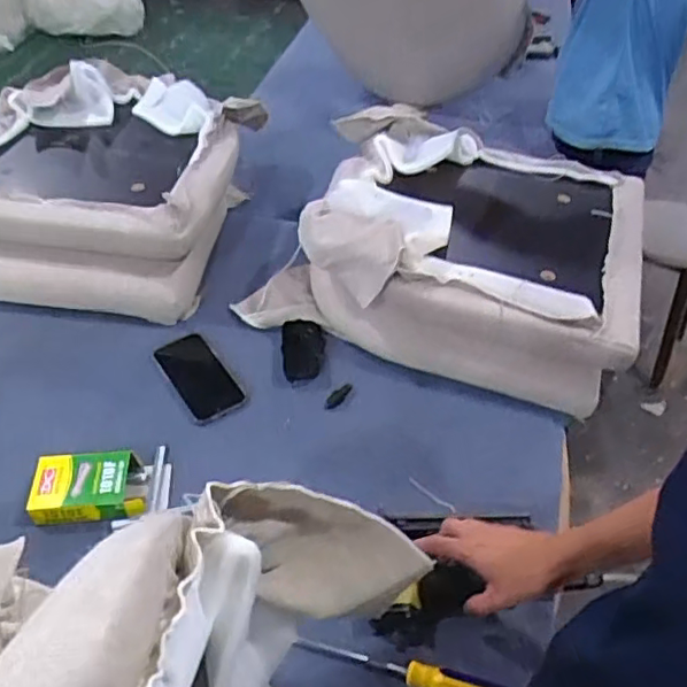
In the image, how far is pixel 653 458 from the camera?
1.732 meters

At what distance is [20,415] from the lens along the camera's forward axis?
0.924 m

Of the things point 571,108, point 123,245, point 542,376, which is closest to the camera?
point 542,376

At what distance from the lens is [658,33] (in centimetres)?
121.2

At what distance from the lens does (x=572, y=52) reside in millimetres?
1295

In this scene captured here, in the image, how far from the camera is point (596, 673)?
359 millimetres

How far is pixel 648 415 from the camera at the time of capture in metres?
1.834

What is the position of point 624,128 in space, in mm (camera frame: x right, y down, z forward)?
(534, -410, 1304)

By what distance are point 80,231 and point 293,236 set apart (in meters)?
0.349

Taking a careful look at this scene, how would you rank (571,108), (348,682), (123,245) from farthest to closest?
(571,108), (123,245), (348,682)

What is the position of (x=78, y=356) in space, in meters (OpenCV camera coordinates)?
(-0.388, 0.019, 1.006)

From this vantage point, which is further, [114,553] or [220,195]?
[220,195]

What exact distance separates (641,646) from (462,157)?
35.26 inches

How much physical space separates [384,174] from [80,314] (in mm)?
515

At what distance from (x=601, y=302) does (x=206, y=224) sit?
1.873ft

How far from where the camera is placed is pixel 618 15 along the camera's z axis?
121.0 cm

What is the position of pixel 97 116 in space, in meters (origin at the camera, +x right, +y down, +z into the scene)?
(-0.446, -0.411, 1.242)

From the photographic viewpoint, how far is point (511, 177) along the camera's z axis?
1.100 m

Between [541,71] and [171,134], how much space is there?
942 mm

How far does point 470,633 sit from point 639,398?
1.311 metres

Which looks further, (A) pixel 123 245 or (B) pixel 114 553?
(A) pixel 123 245

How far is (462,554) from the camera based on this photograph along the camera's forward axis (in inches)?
26.91

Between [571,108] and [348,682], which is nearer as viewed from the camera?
[348,682]
